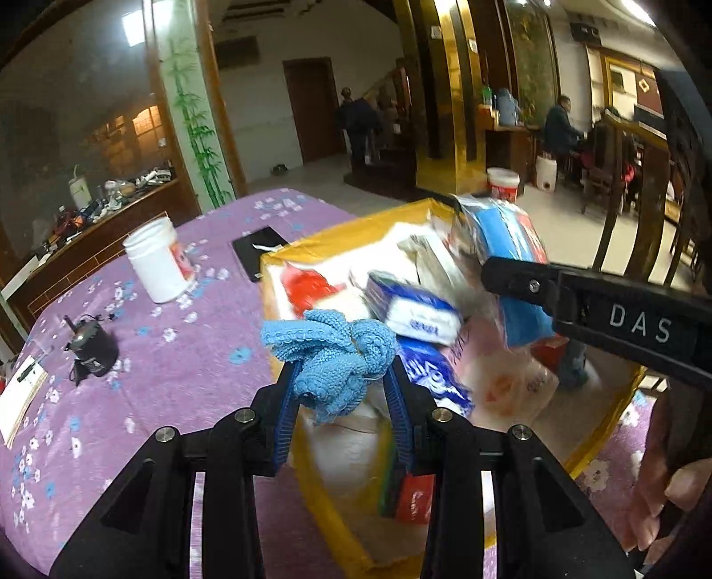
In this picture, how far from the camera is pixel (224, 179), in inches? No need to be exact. 49 in
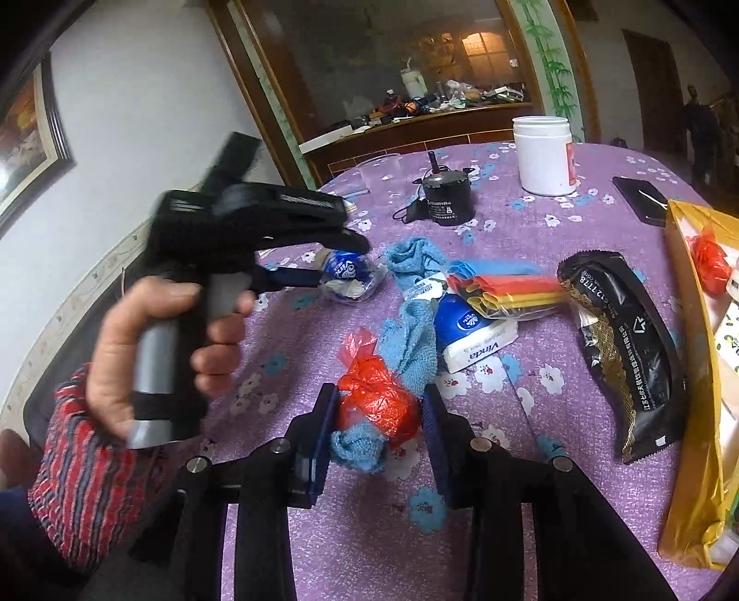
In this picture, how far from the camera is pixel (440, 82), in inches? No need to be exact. 38 in
